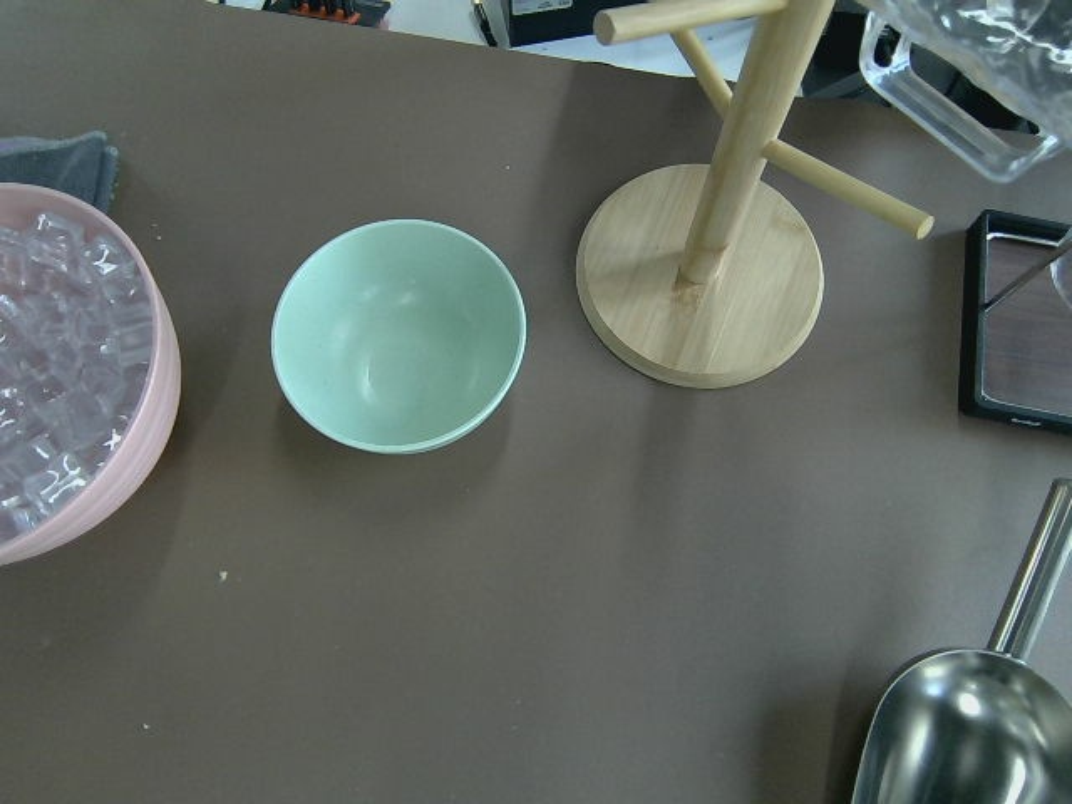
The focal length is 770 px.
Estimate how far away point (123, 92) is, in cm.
53.0
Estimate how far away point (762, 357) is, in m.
0.452
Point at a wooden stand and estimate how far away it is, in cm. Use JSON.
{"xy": [697, 263], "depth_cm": 44.5}
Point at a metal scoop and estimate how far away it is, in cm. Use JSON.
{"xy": [968, 727], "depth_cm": 37.4}
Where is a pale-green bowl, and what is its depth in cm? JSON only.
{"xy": [399, 322], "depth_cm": 45.8}
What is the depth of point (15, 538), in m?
0.333
